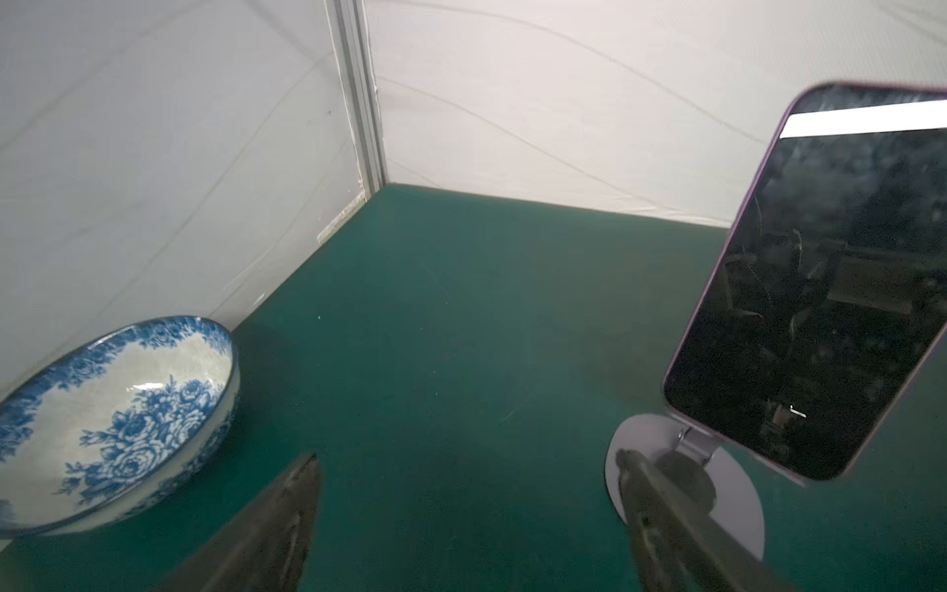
Suppose a check flags an error unless the phone near 814,334 sits right of the gripper from the camera's view. Would the check pass?
Answer:
Yes.
Mirror this picture across its vertical midline: is the phone near 814,334 now right or left of centre?
Answer:
Left.
